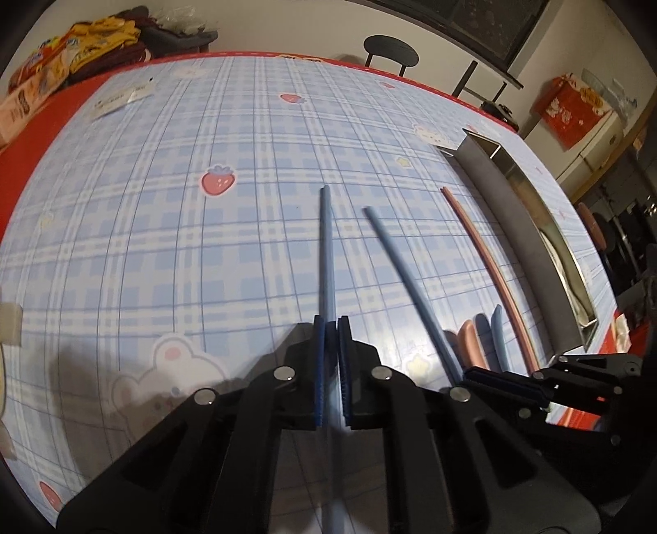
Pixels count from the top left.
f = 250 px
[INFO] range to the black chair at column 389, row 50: 0.768 meters
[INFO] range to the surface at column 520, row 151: 0.461 meters
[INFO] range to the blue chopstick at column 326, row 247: 0.156 meters
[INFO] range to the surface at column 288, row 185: 0.174 meters
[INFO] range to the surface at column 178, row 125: 0.180 meters
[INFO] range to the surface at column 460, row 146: 0.263 meters
